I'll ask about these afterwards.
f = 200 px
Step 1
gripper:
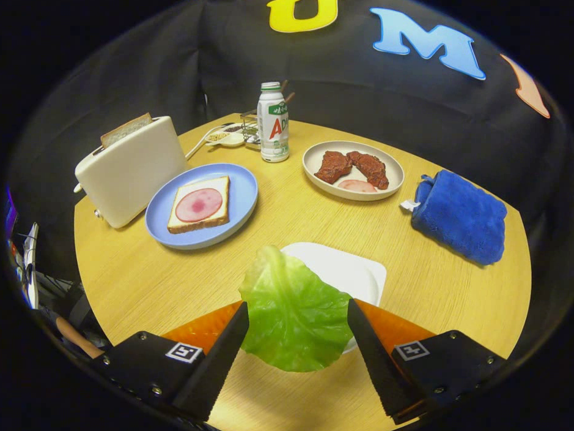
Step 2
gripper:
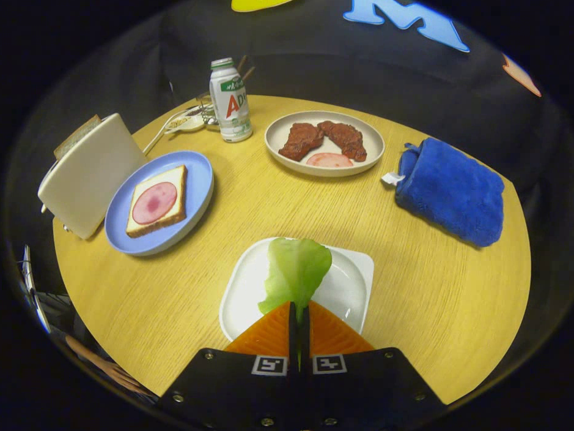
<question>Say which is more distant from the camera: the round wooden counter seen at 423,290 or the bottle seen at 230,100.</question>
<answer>bottle</answer>
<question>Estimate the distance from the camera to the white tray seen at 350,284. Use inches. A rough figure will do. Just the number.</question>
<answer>7</answer>
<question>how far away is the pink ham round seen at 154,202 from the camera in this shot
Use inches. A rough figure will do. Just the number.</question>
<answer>10</answer>
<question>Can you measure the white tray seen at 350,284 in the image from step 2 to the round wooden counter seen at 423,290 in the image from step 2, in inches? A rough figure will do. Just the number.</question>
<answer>4</answer>
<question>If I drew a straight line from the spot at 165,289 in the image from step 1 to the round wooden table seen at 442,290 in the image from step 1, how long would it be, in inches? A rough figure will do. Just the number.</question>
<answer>15</answer>
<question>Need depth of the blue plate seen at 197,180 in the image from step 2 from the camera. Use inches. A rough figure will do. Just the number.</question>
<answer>11</answer>
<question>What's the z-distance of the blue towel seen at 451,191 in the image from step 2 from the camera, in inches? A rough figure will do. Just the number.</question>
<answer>7</answer>
